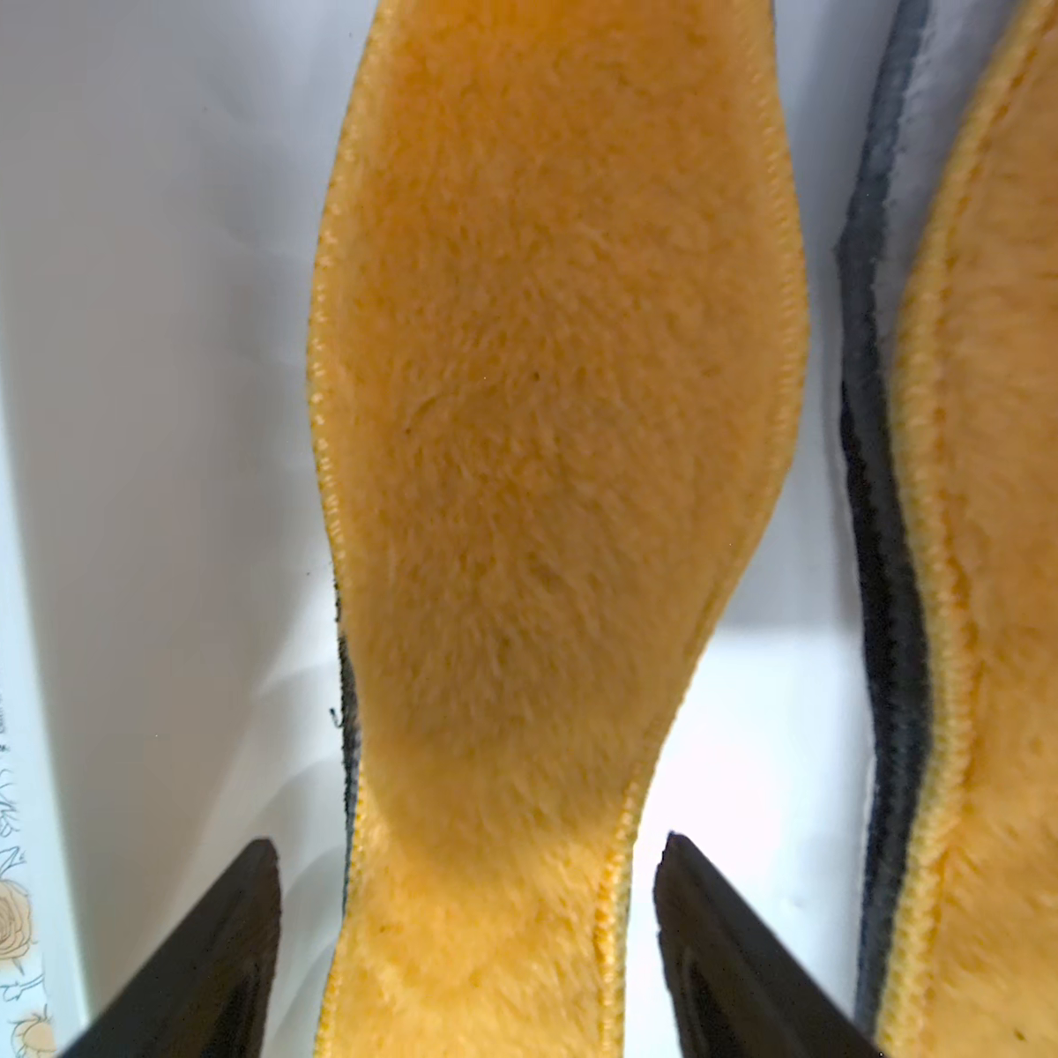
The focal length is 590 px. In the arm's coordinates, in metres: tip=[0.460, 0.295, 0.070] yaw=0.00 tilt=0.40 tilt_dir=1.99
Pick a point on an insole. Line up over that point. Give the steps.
Insole: pixel (553, 412)
Where the gripper would land: (469, 853)
Offset right in the image: about 0.012 m
Offset up in the image: about 0.068 m
Image right, in the arm's axes = (cos(yaw), sin(yaw)) = (cos(0.00), sin(0.00)) = (1.000, 0.000)
Image up, in the arm's axes = (-sin(yaw), cos(yaw)) = (0.000, 1.000)
Move = offset right * image right + offset up * image up = 0.012 * (1.000, 0.000) + 0.068 * (0.000, 1.000) = (0.012, 0.068) m
Target = tip + move = (0.460, 0.295) + (0.012, 0.068) = (0.472, 0.363) m
Length of the move = sqrt(0.012^2 + 0.068^2) = 0.069 m
Lined up to begin with (within 0.02 m)? 0.069 >= 0.02, so no
